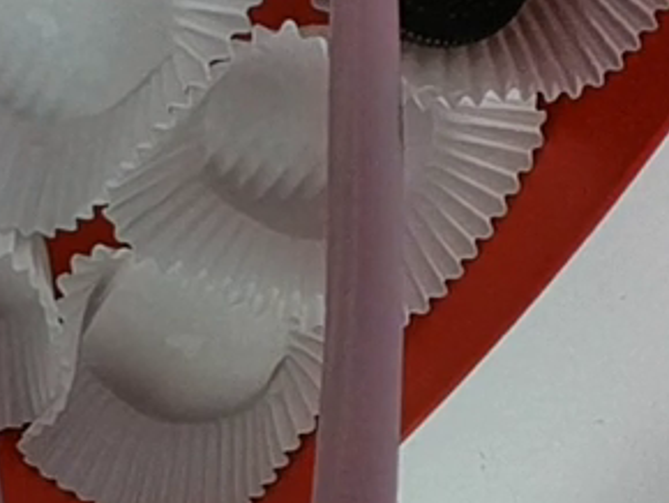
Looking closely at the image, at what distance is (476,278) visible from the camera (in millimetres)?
145

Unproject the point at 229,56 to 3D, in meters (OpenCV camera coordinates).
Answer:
(-0.018, -0.033, 0.132)

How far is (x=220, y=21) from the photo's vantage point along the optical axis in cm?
13.0

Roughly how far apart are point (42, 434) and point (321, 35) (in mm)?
108

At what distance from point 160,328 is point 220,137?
0.057 metres

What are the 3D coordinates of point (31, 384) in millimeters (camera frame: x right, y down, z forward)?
(-66, 30, 163)

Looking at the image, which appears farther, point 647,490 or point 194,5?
point 647,490

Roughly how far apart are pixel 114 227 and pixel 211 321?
0.042 meters

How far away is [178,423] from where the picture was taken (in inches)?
7.55

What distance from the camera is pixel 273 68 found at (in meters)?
0.141

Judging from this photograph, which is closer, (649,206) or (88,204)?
(88,204)

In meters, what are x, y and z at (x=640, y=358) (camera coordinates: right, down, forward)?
(0.087, 0.030, 0.212)

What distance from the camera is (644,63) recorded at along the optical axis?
12.9 cm

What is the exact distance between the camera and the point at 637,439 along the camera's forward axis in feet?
0.748

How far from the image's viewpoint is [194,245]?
0.492 feet

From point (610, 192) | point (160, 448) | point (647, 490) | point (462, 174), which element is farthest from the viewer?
point (647, 490)

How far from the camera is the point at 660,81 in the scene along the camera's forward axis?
0.124 m

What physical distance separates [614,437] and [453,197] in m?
0.120

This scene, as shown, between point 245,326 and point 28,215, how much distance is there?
2.34 inches

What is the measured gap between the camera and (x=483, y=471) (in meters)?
0.226

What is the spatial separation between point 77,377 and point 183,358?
2.6 centimetres

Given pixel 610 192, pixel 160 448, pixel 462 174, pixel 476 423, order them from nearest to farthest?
1. pixel 610 192
2. pixel 462 174
3. pixel 160 448
4. pixel 476 423
